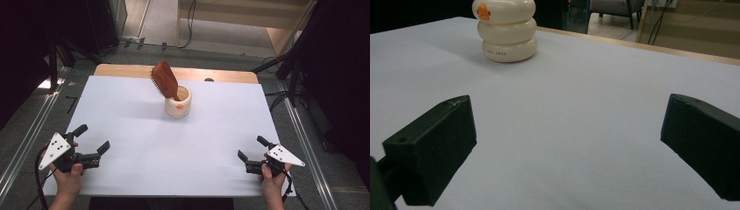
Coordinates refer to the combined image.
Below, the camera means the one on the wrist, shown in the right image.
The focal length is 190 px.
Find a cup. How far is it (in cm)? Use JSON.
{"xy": [506, 30], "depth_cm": 30.0}
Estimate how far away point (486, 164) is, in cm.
16.6
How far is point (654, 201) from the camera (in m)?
0.136
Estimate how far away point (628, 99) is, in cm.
24.4
